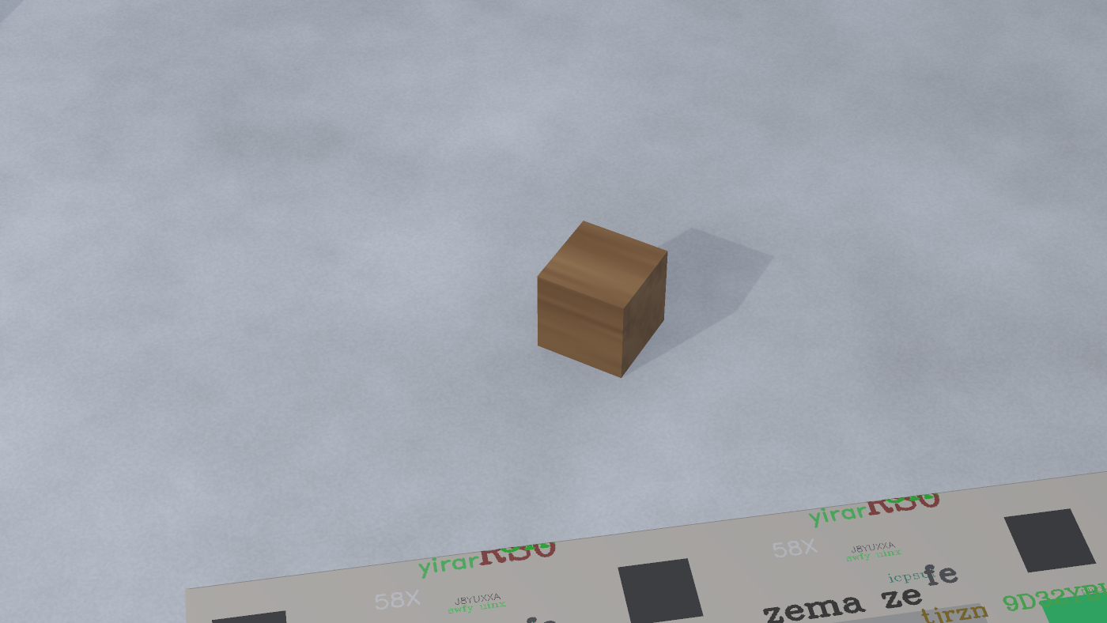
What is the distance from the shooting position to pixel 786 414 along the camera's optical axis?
427 mm

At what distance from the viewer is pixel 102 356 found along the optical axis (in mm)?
440

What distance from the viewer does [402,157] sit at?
0.494m

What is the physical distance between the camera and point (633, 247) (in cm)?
43.5

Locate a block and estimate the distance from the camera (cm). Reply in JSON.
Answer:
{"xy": [601, 298], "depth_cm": 42.2}

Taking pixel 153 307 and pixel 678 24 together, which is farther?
pixel 678 24

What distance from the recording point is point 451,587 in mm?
279

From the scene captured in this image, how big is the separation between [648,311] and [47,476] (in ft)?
0.459

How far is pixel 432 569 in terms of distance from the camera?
282mm

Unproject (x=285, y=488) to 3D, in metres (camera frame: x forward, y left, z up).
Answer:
(0.411, 0.059, -0.039)

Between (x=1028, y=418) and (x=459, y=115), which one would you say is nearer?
(x=1028, y=418)

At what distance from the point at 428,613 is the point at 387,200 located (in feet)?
0.719

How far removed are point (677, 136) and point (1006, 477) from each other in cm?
13.7

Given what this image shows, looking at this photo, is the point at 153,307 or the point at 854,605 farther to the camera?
the point at 153,307

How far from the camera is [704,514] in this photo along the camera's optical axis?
0.405 metres

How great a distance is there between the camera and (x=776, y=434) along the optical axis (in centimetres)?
42.2

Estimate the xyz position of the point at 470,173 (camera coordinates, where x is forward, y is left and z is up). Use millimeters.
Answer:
(489, 21, 36)
